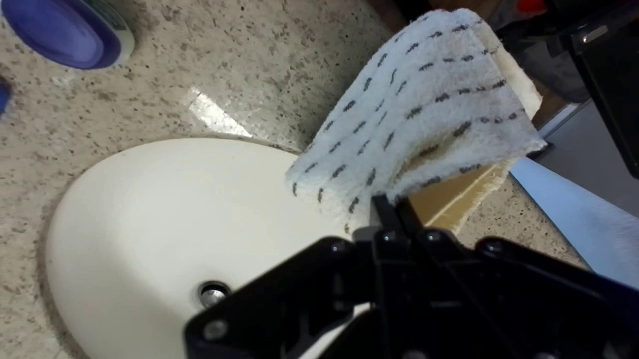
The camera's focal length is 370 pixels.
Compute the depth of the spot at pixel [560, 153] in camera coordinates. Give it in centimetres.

~116.5 centimetres

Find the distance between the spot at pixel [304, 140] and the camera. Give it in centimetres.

~30.3 centimetres

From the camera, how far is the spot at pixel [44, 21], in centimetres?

~21.0 centimetres

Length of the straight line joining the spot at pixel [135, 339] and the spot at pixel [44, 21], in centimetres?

~32.6 centimetres

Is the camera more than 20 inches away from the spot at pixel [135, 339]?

no

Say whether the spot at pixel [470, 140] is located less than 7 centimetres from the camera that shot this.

no

